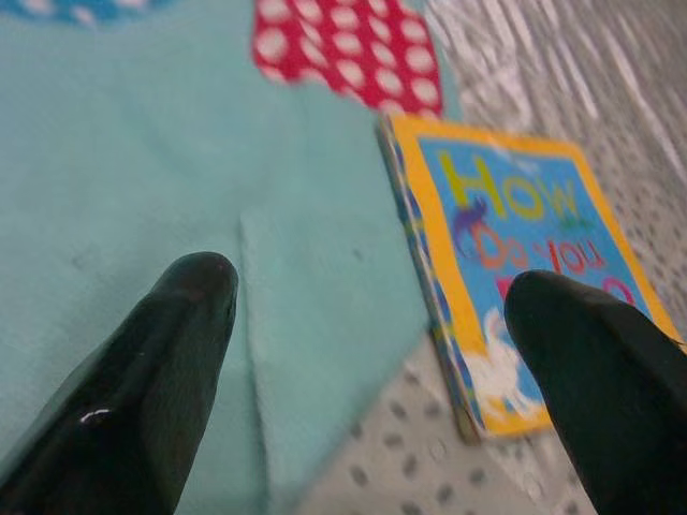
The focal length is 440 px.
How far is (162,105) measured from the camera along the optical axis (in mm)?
220

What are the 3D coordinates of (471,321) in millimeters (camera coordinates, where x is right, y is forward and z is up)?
(62, 213, -31)

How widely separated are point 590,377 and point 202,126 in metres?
0.209

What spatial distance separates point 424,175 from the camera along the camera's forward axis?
0.253m

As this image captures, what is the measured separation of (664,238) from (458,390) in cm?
22.5

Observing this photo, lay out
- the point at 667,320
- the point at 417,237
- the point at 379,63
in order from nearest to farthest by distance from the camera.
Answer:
the point at 417,237 → the point at 667,320 → the point at 379,63

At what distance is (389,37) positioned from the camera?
1.067ft

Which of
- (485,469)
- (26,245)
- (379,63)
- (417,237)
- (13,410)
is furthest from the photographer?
(379,63)

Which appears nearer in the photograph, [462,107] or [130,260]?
[130,260]

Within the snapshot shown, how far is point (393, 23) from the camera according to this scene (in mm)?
337

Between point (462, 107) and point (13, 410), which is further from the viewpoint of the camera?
point (462, 107)

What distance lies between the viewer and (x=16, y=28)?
0.215m

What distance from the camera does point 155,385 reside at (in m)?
0.060

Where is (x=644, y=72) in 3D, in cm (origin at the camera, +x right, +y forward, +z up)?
(31.6, 45.3, 19.8)

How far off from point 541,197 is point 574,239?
3.4 cm

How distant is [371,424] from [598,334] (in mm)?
126

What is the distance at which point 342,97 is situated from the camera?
271 mm

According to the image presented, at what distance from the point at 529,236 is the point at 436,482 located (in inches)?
5.96

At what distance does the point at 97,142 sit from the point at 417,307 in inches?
6.63

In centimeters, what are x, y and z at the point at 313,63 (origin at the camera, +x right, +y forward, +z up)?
(-2.2, 27.8, 12.6)

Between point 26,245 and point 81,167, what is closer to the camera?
point 26,245

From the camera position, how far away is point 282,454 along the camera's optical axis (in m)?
0.157

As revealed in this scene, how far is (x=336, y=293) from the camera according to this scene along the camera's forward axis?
19.7 cm
